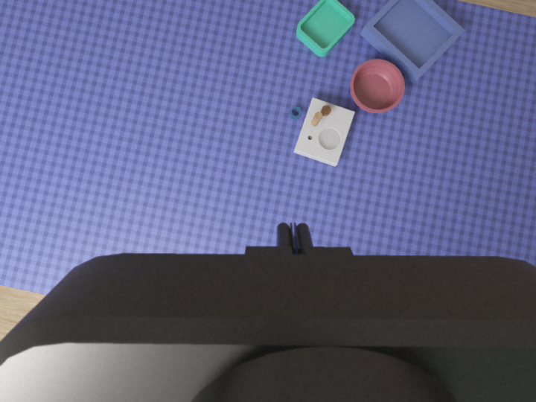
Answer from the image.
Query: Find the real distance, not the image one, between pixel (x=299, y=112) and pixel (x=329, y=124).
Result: 4.5 cm
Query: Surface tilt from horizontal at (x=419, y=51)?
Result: 0 deg
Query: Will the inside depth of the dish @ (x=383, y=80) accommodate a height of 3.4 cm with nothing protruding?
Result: nope
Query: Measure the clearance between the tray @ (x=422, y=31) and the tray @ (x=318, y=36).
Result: 1.5 cm
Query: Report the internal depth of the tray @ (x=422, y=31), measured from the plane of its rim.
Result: 1.1 cm
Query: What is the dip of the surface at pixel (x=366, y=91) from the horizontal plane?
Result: 0 deg
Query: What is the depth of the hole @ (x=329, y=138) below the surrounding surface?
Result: 0.3 cm
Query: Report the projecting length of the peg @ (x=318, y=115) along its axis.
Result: 3.2 cm
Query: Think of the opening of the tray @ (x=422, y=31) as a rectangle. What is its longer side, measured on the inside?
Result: 8.7 cm
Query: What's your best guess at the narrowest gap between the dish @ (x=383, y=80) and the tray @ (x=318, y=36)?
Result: 4.8 cm
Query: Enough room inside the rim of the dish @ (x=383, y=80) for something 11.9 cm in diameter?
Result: nope
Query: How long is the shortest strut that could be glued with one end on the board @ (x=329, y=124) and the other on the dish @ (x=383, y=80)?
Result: 0.9 cm
